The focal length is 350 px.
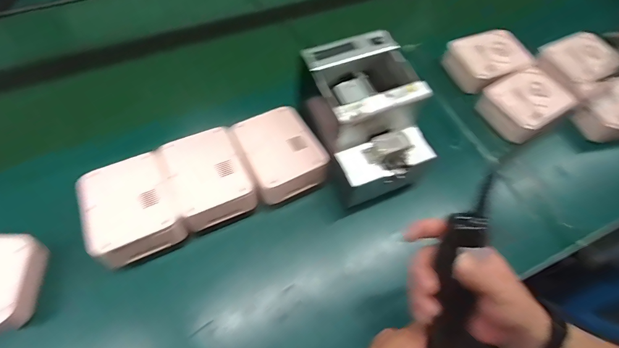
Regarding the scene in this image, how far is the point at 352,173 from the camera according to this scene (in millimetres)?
444

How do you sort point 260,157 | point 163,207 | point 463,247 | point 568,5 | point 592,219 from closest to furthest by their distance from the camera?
point 463,247, point 163,207, point 260,157, point 592,219, point 568,5

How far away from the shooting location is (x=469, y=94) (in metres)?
0.63

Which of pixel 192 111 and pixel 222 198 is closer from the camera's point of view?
pixel 222 198

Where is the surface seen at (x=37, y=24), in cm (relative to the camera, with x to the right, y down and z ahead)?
(-55.4, -30.6, 70.9)

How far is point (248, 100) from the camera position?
1.994ft

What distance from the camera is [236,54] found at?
57.8 cm

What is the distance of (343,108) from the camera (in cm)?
40.5

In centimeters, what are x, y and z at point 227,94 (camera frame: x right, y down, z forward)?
(-14.3, -13.8, 60.6)

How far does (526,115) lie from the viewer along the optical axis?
0.56 metres

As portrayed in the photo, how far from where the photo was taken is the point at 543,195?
1.746ft

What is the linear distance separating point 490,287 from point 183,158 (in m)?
0.39

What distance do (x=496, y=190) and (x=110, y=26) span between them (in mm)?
843

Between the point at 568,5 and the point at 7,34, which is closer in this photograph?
the point at 7,34

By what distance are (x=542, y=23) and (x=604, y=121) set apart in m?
0.84

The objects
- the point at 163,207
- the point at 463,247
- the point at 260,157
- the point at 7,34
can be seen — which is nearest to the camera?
the point at 463,247

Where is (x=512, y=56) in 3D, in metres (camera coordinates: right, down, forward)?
(0.363, -0.210, 0.621)

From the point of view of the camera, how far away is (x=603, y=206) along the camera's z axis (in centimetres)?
57.3

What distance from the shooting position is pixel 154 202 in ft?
1.42

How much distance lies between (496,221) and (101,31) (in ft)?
2.87

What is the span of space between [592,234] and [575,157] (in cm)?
14.5

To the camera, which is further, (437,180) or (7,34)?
(7,34)

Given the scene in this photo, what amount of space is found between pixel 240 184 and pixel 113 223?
0.503 feet
